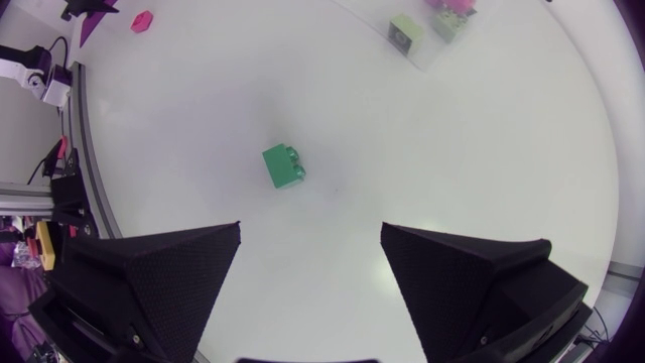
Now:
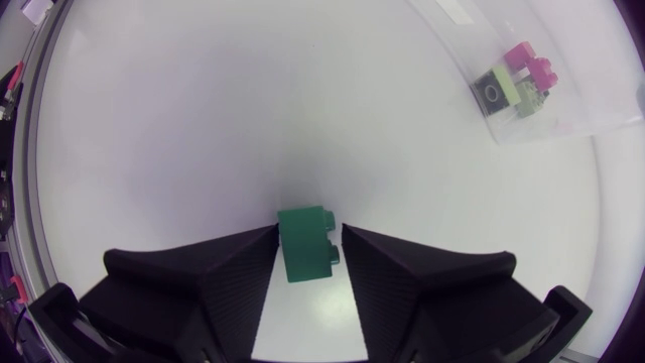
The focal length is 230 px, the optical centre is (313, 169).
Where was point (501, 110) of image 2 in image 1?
[413, 46]
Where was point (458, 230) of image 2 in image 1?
[401, 143]
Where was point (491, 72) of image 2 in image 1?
[390, 22]
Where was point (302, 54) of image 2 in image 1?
[263, 68]
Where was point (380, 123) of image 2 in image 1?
[319, 91]
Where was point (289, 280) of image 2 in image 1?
[276, 187]
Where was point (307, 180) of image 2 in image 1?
[283, 138]
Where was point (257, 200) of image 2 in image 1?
[258, 157]
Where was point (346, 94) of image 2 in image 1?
[294, 81]
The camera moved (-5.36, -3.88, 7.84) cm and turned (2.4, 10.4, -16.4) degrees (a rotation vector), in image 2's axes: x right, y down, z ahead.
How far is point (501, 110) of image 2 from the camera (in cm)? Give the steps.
In image 1: (413, 46)
Lens distortion: too large to triangulate
Estimated depth ≈ 12.5 cm
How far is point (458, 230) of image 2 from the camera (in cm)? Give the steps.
In image 1: (401, 143)
Lens distortion: too large to triangulate
Estimated depth ≈ 13.1 cm
